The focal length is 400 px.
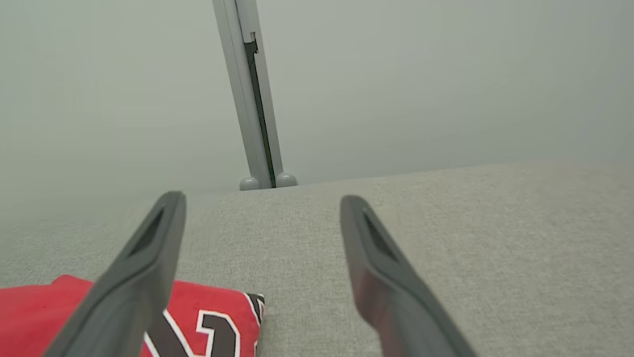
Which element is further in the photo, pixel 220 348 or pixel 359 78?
pixel 359 78

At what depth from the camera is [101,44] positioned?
0.622 metres

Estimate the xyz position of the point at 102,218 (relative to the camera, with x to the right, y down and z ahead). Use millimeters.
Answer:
(-245, 46, 423)

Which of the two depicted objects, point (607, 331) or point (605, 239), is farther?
point (605, 239)

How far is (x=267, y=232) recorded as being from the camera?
1.157 feet

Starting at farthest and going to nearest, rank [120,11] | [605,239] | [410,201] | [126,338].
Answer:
1. [120,11]
2. [410,201]
3. [605,239]
4. [126,338]

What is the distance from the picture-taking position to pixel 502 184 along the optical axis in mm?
398

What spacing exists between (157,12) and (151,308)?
642 mm

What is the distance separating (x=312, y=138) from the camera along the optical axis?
707 mm

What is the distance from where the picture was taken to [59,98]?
2.170 feet

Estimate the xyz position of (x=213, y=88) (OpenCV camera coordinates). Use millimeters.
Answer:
(-178, -156, 661)

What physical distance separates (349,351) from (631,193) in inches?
11.82

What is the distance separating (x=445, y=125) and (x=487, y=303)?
18.82 inches

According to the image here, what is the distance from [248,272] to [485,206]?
214mm

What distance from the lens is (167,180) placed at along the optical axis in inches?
29.00

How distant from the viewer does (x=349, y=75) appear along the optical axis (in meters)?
0.655

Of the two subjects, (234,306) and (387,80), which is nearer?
(234,306)

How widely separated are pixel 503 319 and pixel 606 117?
0.591 meters

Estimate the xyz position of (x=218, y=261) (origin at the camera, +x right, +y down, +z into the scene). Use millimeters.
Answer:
(-81, 69, 318)

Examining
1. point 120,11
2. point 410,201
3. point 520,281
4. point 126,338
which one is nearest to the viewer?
point 126,338

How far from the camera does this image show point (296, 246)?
12.96 inches

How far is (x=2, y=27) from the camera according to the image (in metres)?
0.603

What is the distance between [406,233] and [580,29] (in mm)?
503
